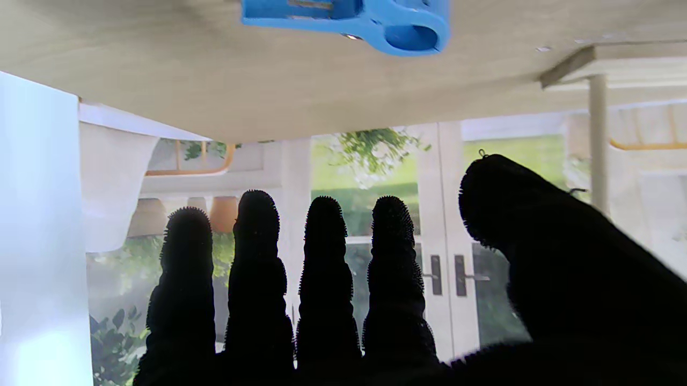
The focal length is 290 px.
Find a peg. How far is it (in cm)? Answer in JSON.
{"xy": [375, 18], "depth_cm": 18.7}
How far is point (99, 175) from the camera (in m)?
0.556
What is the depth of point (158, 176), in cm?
64.5
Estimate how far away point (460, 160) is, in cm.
57.5
